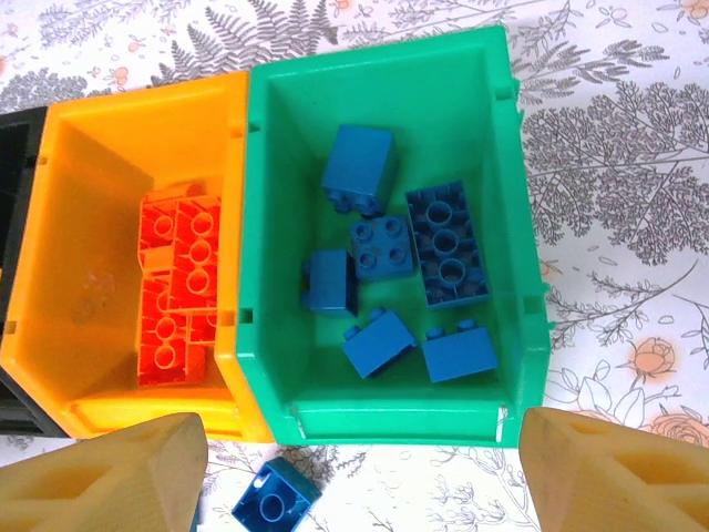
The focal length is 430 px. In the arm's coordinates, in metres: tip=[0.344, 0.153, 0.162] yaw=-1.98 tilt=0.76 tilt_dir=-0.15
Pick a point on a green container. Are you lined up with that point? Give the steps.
Green container: pixel (388, 416)
Where the gripper would land, going straight down: (416, 412)
Gap right in the image ~ -0.014 m
Gap up in the image ~ -0.002 m
Image right, in the arm's axes = (cos(yaw), sin(yaw)) = (cos(-1.98), sin(-1.98)) = (-0.398, -0.917)
Image up, in the arm's axes = (-sin(yaw), cos(yaw)) = (0.917, -0.398)
Move = gap right * image right + gap up * image up = -0.014 * (-0.398, -0.917) + (-0.002) * (0.917, -0.398) = (0.004, 0.014) m
Target = tip + move = (0.344, 0.153) + (0.004, 0.014) = (0.348, 0.167) m
Distance to move = sqrt(0.004**2 + 0.014**2) = 0.015 m
Lined up (within 0.02 m)? 0.015 < 0.02, so yes
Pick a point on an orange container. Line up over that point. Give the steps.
Orange container: pixel (67, 222)
Where the gripper would land, going straight down: (416, 412)
Gap right in the image ~ -0.179 m
Gap up in the image ~ 0.099 m
Image right, in the arm's axes = (cos(yaw), sin(yaw)) = (cos(-1.98), sin(-1.98)) = (-0.398, -0.917)
Image up, in the arm's axes = (-sin(yaw), cos(yaw)) = (0.917, -0.398)
Move = gap right * image right + gap up * image up = -0.179 * (-0.398, -0.917) + 0.099 * (0.917, -0.398) = (0.162, 0.125) m
Target = tip + move = (0.344, 0.153) + (0.162, 0.125) = (0.506, 0.278) m
Distance to move = sqrt(0.162**2 + 0.125**2) = 0.205 m
Lined up before the move (within 0.02 m)? 0.205 >= 0.02, so no
